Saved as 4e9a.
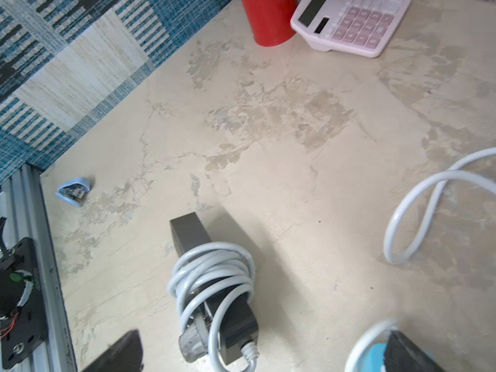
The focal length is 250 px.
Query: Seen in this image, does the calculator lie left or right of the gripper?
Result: right
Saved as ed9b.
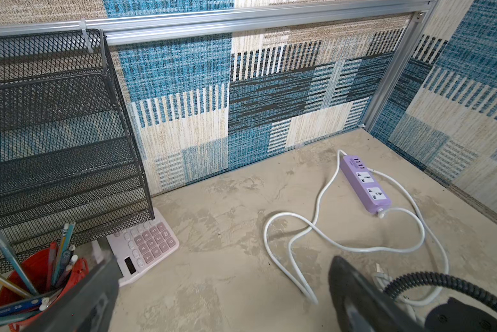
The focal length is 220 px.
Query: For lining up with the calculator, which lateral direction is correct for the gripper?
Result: left
